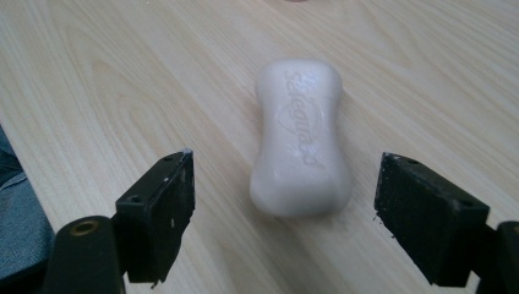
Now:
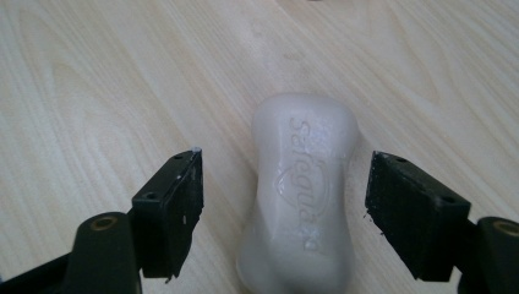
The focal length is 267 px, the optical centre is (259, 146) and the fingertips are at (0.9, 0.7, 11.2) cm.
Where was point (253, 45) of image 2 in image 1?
[252, 36]
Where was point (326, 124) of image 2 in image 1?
[314, 72]
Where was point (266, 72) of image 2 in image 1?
[264, 55]
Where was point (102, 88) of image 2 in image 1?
[131, 76]
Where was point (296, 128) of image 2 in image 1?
[290, 77]
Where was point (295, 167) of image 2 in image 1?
[291, 104]
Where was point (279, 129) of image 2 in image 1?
[276, 79]
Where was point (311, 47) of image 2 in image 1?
[299, 34]
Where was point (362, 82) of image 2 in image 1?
[344, 56]
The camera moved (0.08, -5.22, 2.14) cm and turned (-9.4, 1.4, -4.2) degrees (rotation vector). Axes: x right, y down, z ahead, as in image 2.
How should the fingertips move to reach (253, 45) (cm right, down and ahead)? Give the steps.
Match in image 1: (252, 36)
Lens distortion: small
With the camera's turn undone = (252, 36) rotated by (9.4, -1.4, 4.2) degrees = (255, -20)
Shift in y = -20 - 45 = -65 px
Pixels from centre = -20 - 146 = -166 px
Depth = (focal length * move down - pixels from centre * move ahead) / shift = (267 * (-5.22) - (-166) * 2.14) / (-65) = (-1393.74 - (-355.24)) / (-65) = -1038.5 / (-65) = 16.0 cm
Right of the camera = (x - centre x) * depth / focal length = (253 - 259) * 16.0 / 267 = -0.4 cm
Down from the camera = (y - centre y) * depth / focal length = (45 - 146) * 16.0 / 267 = -6.1 cm
From the fingertips = (right, down, depth) - fingertips = (-0.4, -6.1, 16.0) - (0.9, 0.7, 11.2) = (-1.3, -6.8, 4.8) cm
Would the fingertips close on that exact spot? no
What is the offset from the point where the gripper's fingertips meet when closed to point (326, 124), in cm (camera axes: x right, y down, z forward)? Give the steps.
Match in image 1: (314, 72)
Lens distortion: small
With the camera's turn undone = (314, 72) rotated by (9.4, -1.4, 4.2) degrees = (318, 27)
Shift in y = 27 - 124 = -97 px
Pixels from centre = 27 - 146 = -119 px
Depth = (focal length * move down - pixels from centre * move ahead) / shift = (267 * (-5.22) - (-119) * 2.14) / (-97) = (-1393.74 - (-254.66)) / (-97) = -1139.08 / (-97) = 11.7 cm
Right of the camera = (x - centre x) * depth / focal length = (326 - 259) * 11.7 / 267 = 2.9 cm
Down from the camera = (y - centre y) * depth / focal length = (124 - 146) * 11.7 / 267 = -1.0 cm
From the fingertips = (right, down, depth) - fingertips = (2.9, -1.0, 11.7) - (0.9, 0.7, 11.2) = (2.0, -1.7, 0.5) cm
Would the fingertips close on that exact spot? maybe
